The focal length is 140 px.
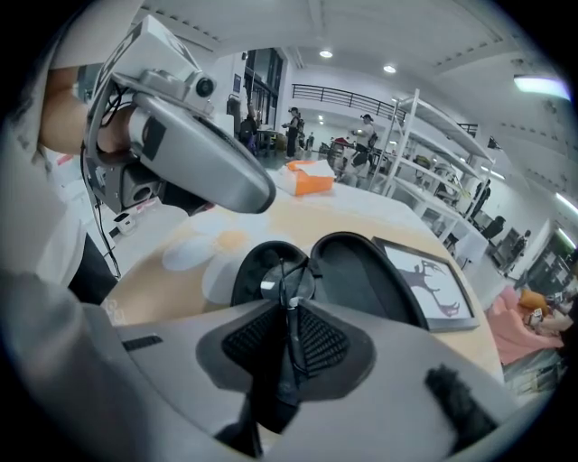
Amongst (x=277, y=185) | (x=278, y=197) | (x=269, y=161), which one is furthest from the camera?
(x=269, y=161)

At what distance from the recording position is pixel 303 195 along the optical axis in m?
0.36

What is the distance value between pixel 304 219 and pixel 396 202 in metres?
0.45

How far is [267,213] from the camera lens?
0.26 metres

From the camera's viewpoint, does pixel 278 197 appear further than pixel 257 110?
No

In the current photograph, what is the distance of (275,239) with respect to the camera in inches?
8.10

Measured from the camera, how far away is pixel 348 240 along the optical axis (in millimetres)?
160

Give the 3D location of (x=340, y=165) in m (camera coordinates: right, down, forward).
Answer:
(0.994, -1.357, 2.523)

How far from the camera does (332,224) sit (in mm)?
263

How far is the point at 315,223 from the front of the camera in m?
0.26

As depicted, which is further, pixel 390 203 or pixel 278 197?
pixel 390 203

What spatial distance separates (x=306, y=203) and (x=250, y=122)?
344.6cm

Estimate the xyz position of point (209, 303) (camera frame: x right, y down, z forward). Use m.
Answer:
(-0.084, 0.073, 0.117)

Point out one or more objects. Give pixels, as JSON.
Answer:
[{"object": "open glasses case", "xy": [362, 270]}]

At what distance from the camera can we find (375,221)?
0.988ft

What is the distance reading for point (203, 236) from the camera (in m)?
0.19

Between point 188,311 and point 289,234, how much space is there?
6.74 inches

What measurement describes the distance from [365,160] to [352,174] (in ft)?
1.12
